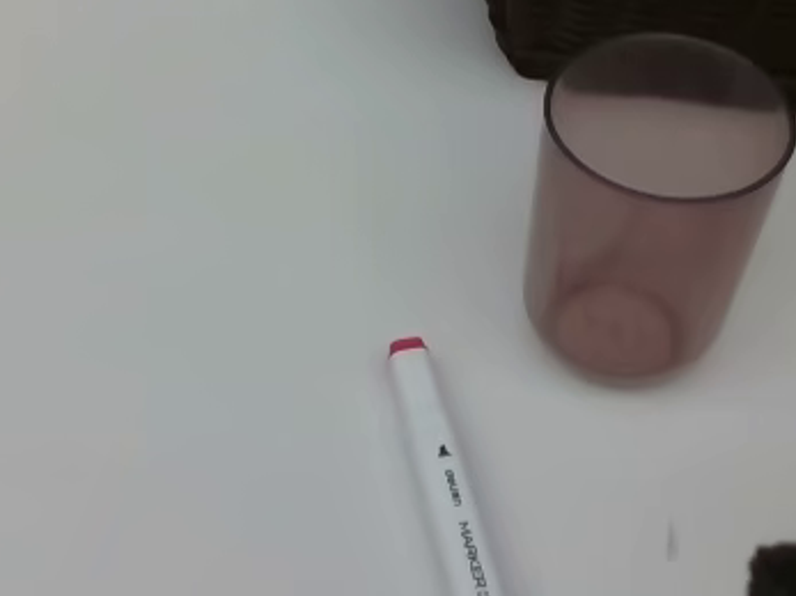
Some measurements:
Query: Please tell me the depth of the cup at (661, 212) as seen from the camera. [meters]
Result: 0.343 metres
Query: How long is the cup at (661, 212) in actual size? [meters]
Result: 0.100 metres
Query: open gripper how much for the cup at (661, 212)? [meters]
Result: 0.060 metres
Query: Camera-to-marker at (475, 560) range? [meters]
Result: 0.358 metres
